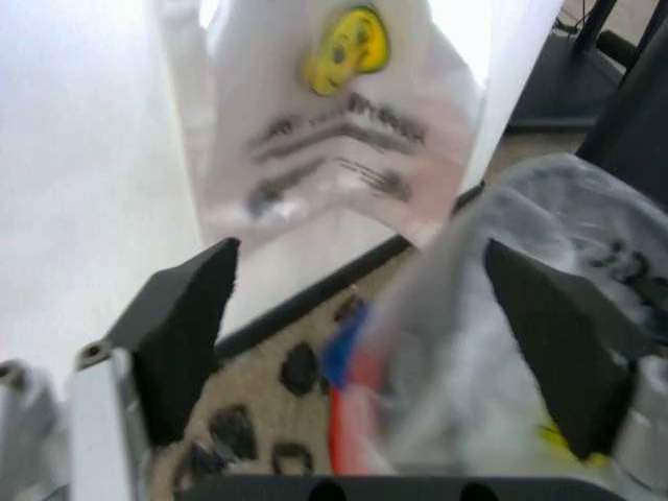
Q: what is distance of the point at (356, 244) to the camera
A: 59.7 cm
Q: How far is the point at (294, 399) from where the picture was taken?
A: 53.2 cm
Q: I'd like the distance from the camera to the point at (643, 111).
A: 62.8 cm
